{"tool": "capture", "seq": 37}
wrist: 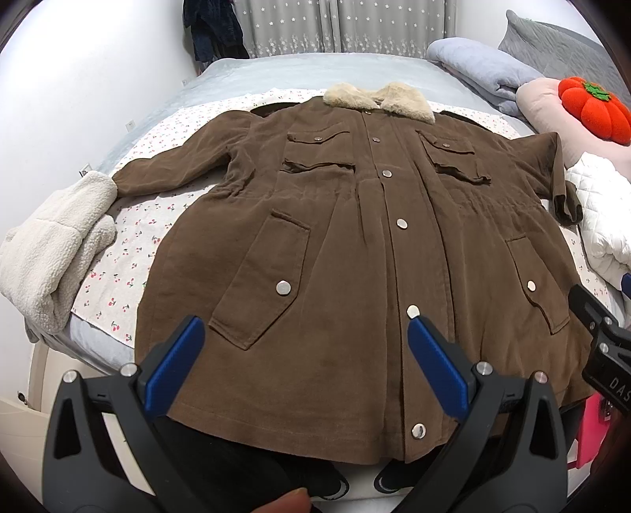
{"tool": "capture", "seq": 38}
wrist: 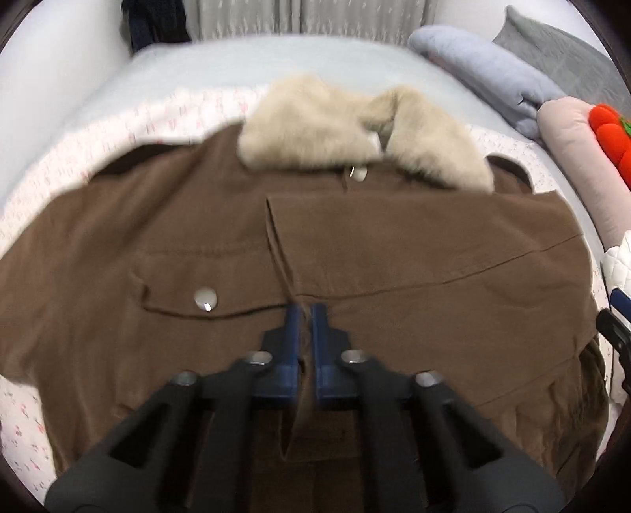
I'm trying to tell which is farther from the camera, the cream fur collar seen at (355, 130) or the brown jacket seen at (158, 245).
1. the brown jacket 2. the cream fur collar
2

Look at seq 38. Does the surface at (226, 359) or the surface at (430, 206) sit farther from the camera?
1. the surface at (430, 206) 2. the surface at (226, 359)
1

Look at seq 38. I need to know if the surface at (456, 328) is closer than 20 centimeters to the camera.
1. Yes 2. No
1

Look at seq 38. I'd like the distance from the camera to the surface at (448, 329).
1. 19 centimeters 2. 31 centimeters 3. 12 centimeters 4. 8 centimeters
3

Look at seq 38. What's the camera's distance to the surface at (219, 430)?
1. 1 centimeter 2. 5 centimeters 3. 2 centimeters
2

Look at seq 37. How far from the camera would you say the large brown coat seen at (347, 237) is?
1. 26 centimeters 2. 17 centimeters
1

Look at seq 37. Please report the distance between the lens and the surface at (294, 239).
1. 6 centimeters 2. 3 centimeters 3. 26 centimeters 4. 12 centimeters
3

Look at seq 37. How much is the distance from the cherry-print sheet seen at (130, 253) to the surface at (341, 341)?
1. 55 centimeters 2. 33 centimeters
2

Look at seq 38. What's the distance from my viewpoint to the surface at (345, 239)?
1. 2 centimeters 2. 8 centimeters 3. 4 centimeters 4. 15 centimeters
4

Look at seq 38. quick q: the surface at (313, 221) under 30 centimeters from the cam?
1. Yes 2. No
1

